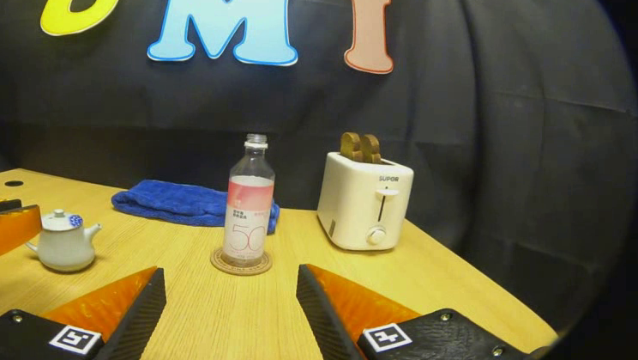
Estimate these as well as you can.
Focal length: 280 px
which one is more distant the spot at [293, 278] or the spot at [296, 160]
Answer: spot at [296, 160]
The spot at [250, 259] vs the spot at [382, 7], which is nearer the lens?
Answer: spot at [250, 259]
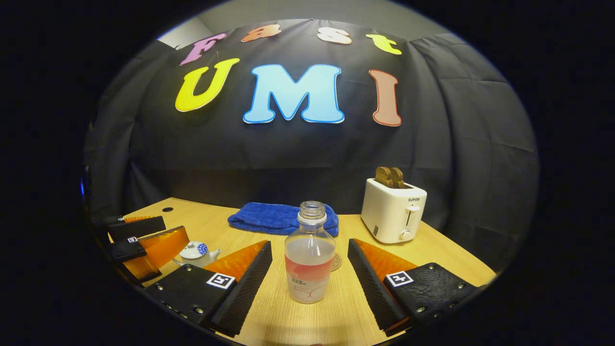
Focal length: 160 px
The spot at [403, 152] vs the spot at [220, 223], which is nearer the lens?
Answer: spot at [220, 223]
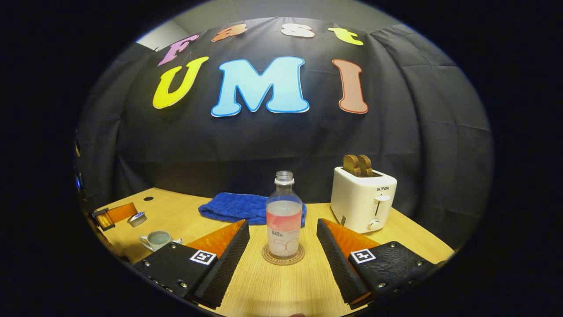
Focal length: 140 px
The spot at [250, 239] vs the spot at [268, 164], which is nearer the lens?
Answer: spot at [250, 239]
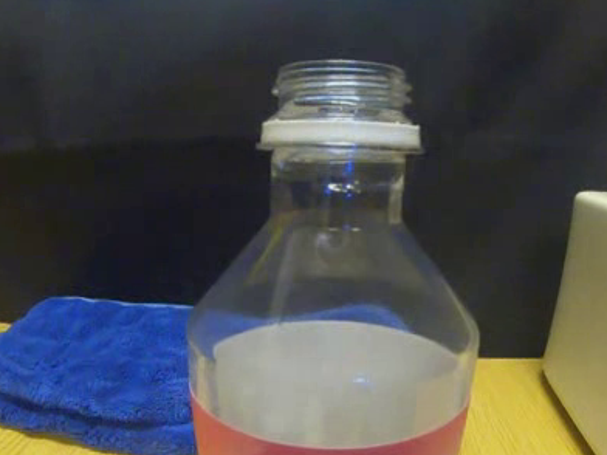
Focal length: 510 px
The spot at [349, 396] vs the spot at [64, 256], which is nearer the lens?
Answer: spot at [349, 396]
